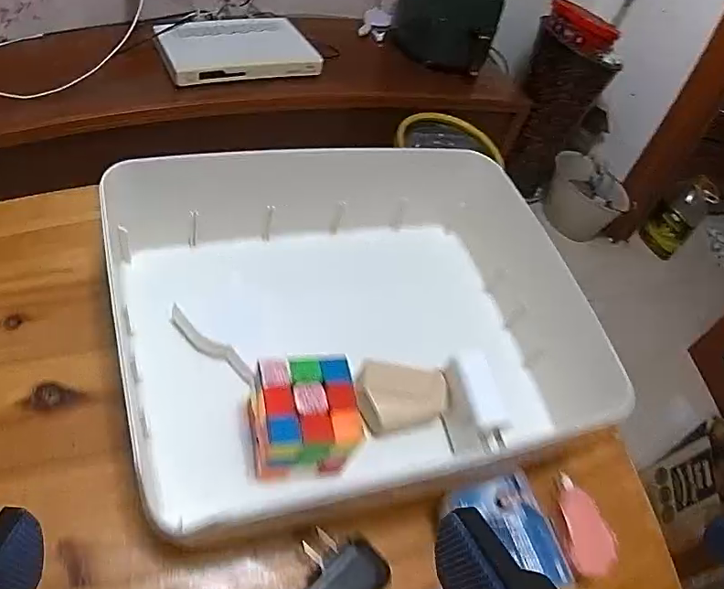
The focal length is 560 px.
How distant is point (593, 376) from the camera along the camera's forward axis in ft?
1.217

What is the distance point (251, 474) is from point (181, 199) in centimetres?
19.3

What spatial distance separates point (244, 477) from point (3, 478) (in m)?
0.149

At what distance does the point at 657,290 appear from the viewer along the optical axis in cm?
168.3

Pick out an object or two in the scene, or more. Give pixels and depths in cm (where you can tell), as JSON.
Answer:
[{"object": "white bin", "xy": [142, 393]}, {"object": "tan block", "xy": [402, 398], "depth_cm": 35.6}, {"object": "dark wooden sideboard", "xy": [142, 110], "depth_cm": 95.4}, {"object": "black charger", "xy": [338, 585], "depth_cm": 27.4}, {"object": "colour cube", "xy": [308, 416], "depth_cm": 29.7}]

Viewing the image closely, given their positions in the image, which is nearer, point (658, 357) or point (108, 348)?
point (108, 348)

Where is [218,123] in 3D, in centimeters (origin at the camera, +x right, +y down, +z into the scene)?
(-27.2, -35.0, 107.1)

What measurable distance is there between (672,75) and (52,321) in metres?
1.677

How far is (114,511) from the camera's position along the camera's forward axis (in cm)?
28.2

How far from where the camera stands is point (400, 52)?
1344mm

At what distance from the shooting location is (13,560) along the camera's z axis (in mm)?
81

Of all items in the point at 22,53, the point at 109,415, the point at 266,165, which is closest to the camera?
the point at 109,415

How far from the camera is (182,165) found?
355 mm

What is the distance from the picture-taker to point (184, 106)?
991 mm

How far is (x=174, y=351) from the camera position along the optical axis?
0.355 meters

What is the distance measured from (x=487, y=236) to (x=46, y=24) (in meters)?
1.159

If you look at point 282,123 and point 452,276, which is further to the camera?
point 282,123

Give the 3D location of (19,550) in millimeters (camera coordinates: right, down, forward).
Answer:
(-64, 48, 84)
